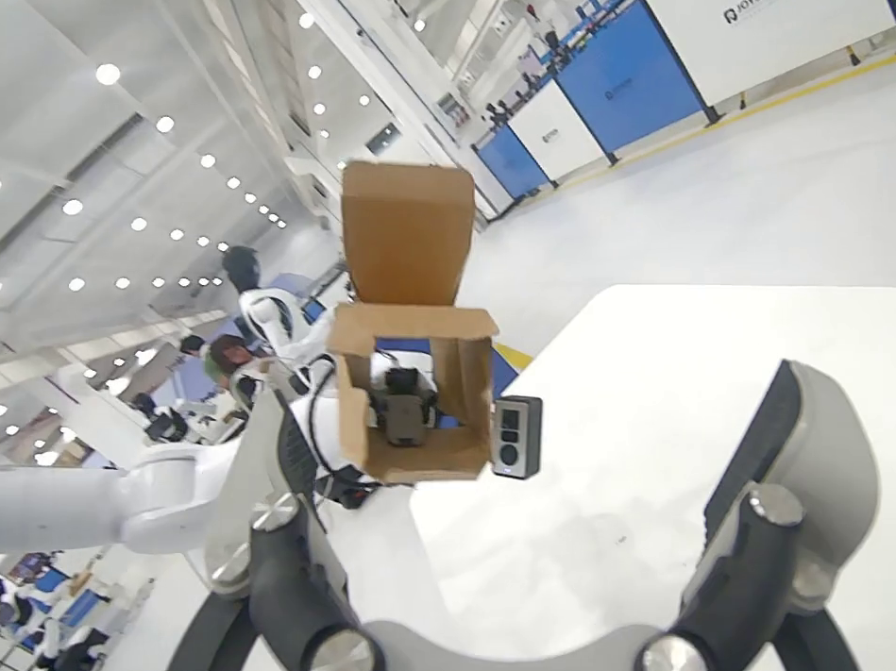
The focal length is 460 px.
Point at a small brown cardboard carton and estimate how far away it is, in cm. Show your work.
Location: (408, 218)
Edge pixels: (405, 482), (421, 166)
Span in the image = sqrt((421 - 405)^2 + (482 - 166)^2) = 316 px
Actual span ≈ 17.5 cm
Distance = focal length * actual span / span in the image = 460 * 17.5 / 316 = 25.5 cm
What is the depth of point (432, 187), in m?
0.255
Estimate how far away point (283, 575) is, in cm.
7.2
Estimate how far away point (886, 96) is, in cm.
209.9
